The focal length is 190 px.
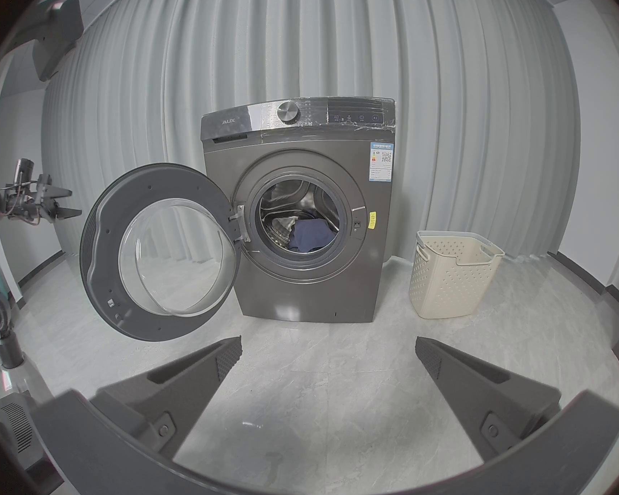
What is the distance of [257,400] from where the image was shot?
1.652ft

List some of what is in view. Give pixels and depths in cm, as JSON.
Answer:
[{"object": "washing machine", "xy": [303, 207], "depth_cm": 86.7}]

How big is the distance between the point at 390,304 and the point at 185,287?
1221 mm

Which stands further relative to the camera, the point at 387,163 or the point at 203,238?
the point at 203,238

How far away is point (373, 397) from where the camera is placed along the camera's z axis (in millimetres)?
487

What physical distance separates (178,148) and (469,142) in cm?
184.5

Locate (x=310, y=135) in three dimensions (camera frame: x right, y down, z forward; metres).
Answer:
(-0.001, -0.308, 0.470)

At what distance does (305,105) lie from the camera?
0.436 meters

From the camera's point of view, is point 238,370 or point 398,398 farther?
point 238,370

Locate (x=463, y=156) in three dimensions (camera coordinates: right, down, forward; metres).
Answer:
(0.938, -0.564, 0.861)

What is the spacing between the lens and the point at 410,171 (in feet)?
3.235

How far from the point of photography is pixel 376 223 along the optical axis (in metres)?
0.561

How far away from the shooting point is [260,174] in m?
0.550

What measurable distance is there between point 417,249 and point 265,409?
859 millimetres

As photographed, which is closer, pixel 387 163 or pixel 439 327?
pixel 387 163

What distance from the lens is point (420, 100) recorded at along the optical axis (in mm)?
774

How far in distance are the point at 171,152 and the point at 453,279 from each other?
5.536 feet

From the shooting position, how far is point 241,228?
2.083 feet
